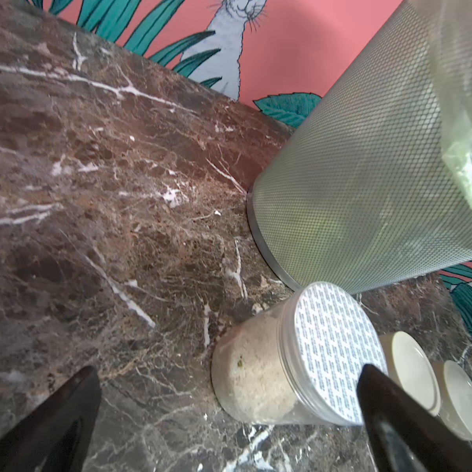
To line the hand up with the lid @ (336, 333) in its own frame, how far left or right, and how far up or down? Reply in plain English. Go 7.3 centimeters right and 5.0 centimeters down.
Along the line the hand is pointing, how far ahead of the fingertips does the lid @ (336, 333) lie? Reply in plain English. 6.6 centimeters or so.
